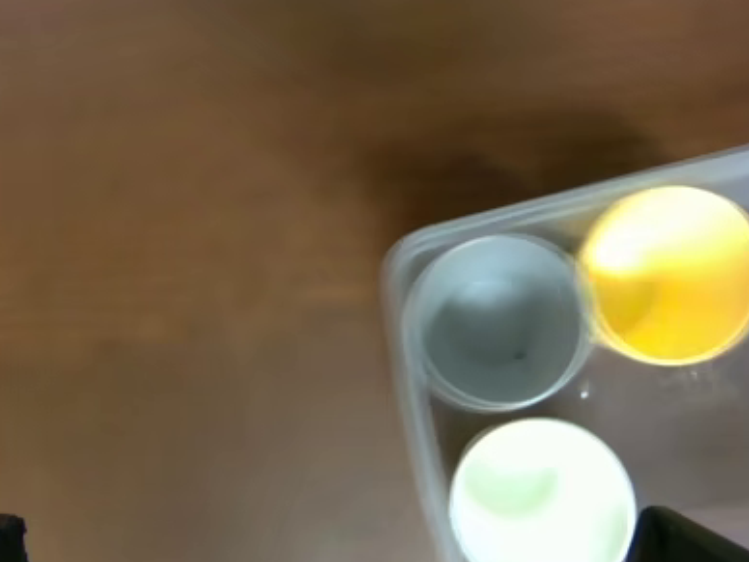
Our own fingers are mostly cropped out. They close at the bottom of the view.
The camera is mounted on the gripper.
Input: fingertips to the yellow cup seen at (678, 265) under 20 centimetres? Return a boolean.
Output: false
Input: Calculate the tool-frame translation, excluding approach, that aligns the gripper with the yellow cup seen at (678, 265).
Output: right: 17.5 centimetres, down: 3.6 centimetres
